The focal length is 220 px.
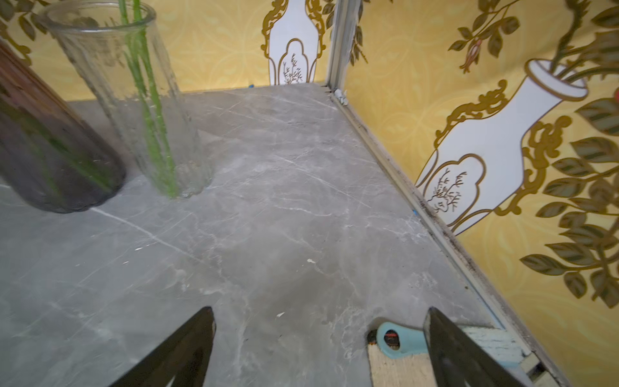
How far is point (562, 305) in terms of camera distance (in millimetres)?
265

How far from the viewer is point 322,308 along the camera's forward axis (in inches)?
9.77

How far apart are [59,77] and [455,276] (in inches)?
29.29

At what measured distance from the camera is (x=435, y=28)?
340 mm

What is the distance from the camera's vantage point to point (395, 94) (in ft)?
1.439

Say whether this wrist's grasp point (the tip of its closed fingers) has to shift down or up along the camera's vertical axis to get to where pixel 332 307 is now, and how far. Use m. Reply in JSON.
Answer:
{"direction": "down", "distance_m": 0.070}

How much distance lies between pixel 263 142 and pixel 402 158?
0.282m

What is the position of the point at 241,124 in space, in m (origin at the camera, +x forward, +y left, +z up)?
(0.424, 0.145, 0.128)

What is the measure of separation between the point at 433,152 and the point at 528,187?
0.141 meters

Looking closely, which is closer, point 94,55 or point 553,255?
point 94,55

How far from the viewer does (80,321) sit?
21.3 centimetres

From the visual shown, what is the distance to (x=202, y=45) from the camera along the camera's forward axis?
456mm

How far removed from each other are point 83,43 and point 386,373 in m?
0.377

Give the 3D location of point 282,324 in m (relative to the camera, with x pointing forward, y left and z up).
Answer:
(0.234, 0.036, -0.131)

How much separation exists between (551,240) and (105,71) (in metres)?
0.499

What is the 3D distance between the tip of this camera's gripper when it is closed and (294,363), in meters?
0.162

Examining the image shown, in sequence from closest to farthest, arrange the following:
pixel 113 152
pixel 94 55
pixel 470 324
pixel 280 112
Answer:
pixel 94 55, pixel 470 324, pixel 113 152, pixel 280 112

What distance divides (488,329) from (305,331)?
0.214 meters

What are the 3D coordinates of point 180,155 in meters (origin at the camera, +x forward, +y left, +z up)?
(0.269, 0.168, 0.045)

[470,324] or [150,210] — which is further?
[150,210]

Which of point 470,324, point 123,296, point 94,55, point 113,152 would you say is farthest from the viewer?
point 113,152

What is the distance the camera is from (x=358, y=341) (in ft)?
0.767

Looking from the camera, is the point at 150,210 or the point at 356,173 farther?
the point at 356,173

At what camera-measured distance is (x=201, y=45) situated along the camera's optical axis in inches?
17.96

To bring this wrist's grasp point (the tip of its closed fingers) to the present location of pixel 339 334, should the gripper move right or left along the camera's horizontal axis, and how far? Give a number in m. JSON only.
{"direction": "right", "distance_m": 0.025}

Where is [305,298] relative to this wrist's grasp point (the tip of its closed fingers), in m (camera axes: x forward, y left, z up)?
(0.157, 0.013, -0.062)

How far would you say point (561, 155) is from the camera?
9.47 inches
